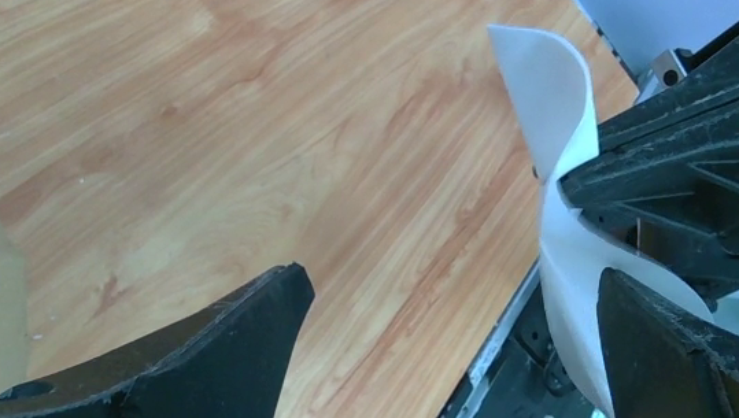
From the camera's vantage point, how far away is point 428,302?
421 millimetres

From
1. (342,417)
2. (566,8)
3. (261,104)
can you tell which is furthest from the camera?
(566,8)

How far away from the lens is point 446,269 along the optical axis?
0.435 metres

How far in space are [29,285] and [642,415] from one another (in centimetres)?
30.0

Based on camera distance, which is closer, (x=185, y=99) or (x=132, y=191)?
(x=132, y=191)

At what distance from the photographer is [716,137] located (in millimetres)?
141

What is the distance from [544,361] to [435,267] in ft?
0.389

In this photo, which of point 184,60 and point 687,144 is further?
point 184,60

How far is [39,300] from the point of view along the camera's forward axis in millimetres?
315

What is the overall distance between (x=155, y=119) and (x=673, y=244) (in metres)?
0.335

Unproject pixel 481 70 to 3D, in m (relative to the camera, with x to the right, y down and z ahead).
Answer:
(0.097, -0.119, 0.503)

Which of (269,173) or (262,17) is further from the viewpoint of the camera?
(262,17)

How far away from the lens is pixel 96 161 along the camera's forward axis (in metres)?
0.343

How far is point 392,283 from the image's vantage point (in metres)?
0.411

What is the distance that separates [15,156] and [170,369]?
0.941 feet

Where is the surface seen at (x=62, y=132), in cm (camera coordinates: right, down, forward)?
(-16.2, -4.1, 33.9)

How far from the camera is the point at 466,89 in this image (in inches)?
19.27

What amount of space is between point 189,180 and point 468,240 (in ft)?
0.671

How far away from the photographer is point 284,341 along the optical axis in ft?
0.469

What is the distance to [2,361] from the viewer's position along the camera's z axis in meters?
0.298

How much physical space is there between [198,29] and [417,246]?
20.3 cm

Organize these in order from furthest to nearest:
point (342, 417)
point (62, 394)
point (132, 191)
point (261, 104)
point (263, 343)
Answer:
point (261, 104) > point (342, 417) > point (132, 191) > point (263, 343) > point (62, 394)

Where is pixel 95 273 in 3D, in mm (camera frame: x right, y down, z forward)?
(-141, 34, 329)
